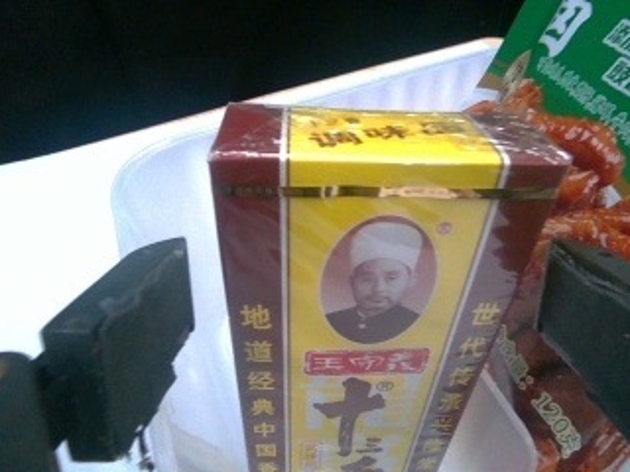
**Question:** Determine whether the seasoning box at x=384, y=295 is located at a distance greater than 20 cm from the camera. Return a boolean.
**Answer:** False

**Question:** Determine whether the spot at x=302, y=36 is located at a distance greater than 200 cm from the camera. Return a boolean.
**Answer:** False

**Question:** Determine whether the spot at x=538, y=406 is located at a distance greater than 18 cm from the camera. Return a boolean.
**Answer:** False

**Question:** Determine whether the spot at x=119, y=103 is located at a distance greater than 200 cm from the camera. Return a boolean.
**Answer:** False

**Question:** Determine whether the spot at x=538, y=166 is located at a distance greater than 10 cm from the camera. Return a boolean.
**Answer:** False

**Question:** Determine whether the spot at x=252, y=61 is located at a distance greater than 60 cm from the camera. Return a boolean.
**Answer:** True

